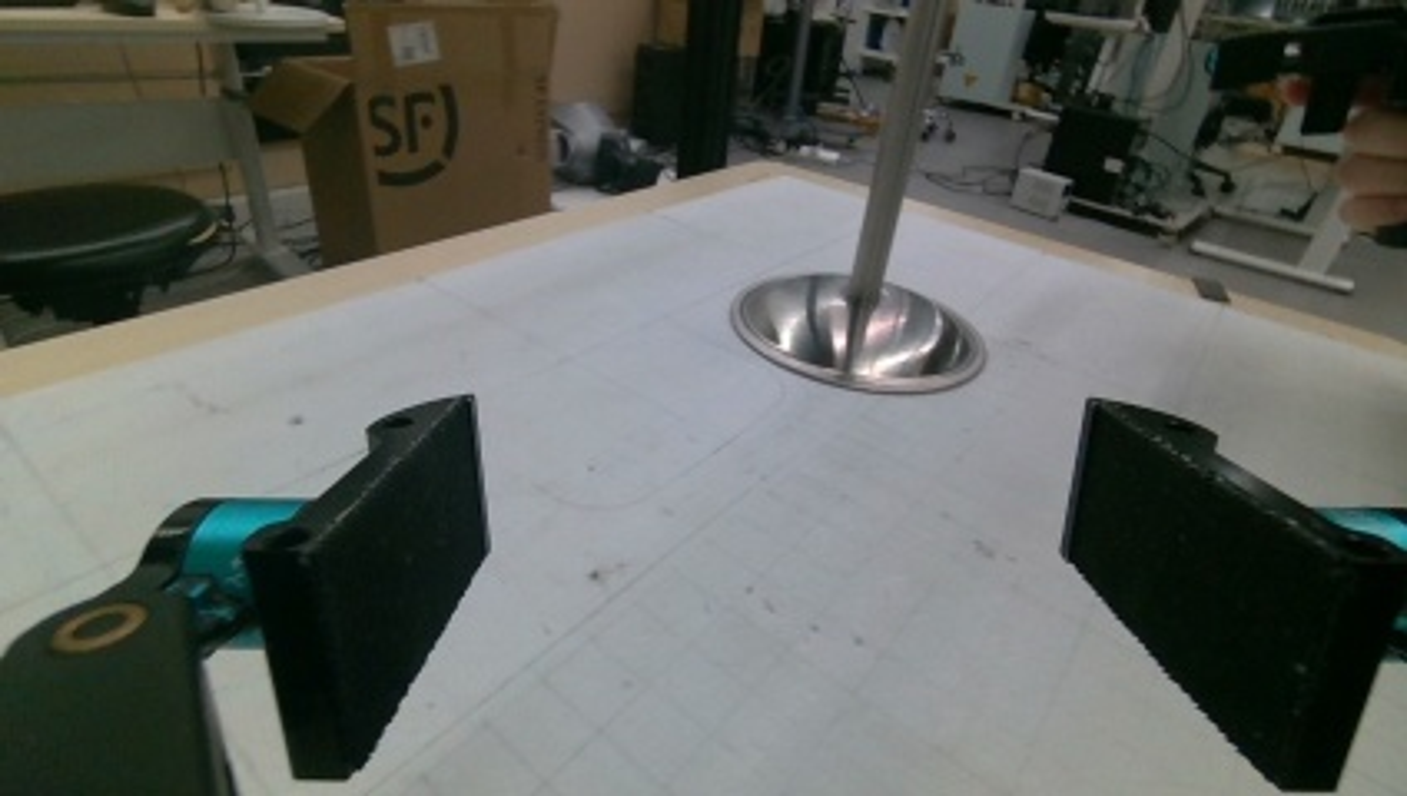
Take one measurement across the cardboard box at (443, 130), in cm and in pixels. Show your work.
Real size ≈ 56.6 cm
Edge pixels: (301, 135), (546, 127)
Size in pixels = √((546 − 301)² + (135 − 127)²) = 245 px
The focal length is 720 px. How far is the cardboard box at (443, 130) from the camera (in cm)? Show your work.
Depth = focal length × real size / size in pixels = 720 × 56.6 / 245 = 166.3 cm
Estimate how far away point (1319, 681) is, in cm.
6.0
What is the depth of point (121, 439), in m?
0.280
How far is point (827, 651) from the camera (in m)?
0.227
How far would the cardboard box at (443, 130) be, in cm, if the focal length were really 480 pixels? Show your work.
Depth = focal length × real size / size in pixels = 480 × 56.6 / 245 = 110.9 cm
